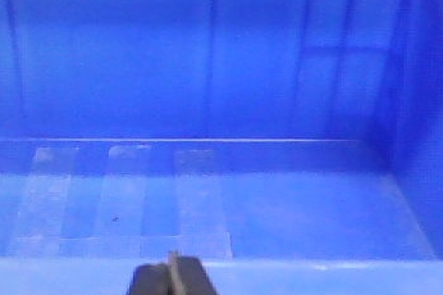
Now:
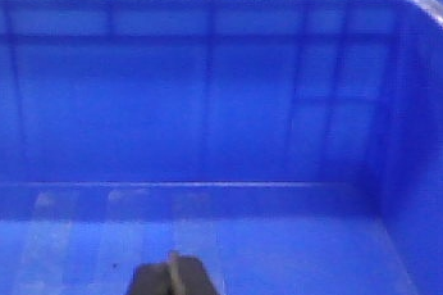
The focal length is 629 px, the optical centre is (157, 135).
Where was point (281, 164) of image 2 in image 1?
[287, 118]
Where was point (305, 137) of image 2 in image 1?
[313, 89]
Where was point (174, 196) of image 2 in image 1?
[177, 151]
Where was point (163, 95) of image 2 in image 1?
[165, 44]
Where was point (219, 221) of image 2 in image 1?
[223, 175]
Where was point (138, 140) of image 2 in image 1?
[140, 92]
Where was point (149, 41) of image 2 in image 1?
out of view
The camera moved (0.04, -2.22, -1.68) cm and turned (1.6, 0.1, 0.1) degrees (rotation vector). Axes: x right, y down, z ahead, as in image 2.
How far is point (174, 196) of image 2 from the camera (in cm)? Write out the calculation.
Match in image 1: (177, 151)
Lens distortion: small
With the camera's turn undone = (177, 151) rotated by (-1.6, -0.1, -0.1) degrees = (176, 169)
Parallax in y = 169 - 196 = -27 px
Pixels from centre = 169 - 135 = 34 px
Depth = (focal length × move down - pixels from centre × move ahead) / parallax = (629 × (-2.22) - 34 × (-1.68)) / (-27) = (-1396.38 - (-57.12)) / (-27) = -1339.26 / (-27) = 49.6 cm
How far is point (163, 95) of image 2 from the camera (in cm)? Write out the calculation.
Match in image 1: (165, 44)
Lens distortion: small
With the camera's turn undone = (165, 44) rotated by (-1.6, -0.1, -0.1) degrees = (164, 62)
Parallax in y = 62 - 95 = -33 px
Pixels from centre = 62 - 135 = -73 px
Depth = (focal length × move down - pixels from centre × move ahead) / parallax = (629 × (-2.22) - (-73) × (-1.68)) / (-33) = (-1396.38 - 122.64) / (-33) = -1519.02 / (-33) = 46.0 cm
